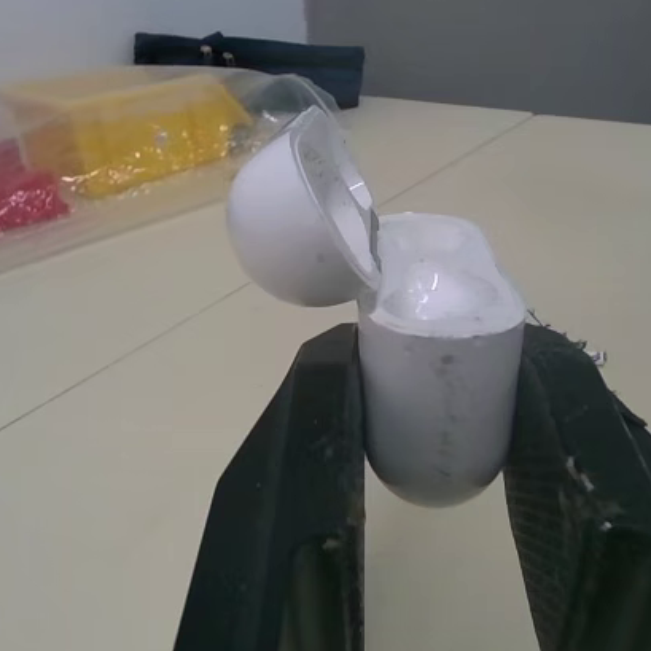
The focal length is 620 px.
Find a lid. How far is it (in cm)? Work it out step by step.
Position in the image: (301, 201)
Endpoints: (266, 146), (341, 303)
Span in the image = sqrt((341 - 266)**2 + (303 - 146)**2) = 174 px
True span ~ 2.2 cm
Depth = focal length * true span / span in the image = 620 * 2.2 / 174 = 7.8 cm
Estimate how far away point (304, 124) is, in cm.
8.0
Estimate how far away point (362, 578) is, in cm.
6.2
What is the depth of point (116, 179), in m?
0.46
